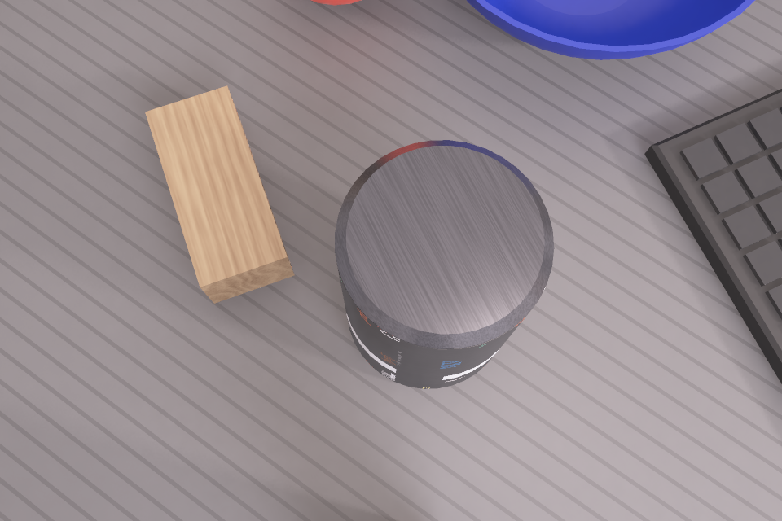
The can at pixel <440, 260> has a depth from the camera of 10.1 inches.
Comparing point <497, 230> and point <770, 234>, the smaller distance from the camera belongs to point <497, 230>.
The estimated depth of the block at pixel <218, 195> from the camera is 13.6 inches.
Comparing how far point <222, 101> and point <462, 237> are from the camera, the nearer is point <462, 237>.
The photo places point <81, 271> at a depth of 14.4 inches.
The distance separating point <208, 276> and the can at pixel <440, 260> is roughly 4.9 inches.
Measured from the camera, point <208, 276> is 13.2 inches away.
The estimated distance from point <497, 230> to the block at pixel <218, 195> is 5.7 inches.
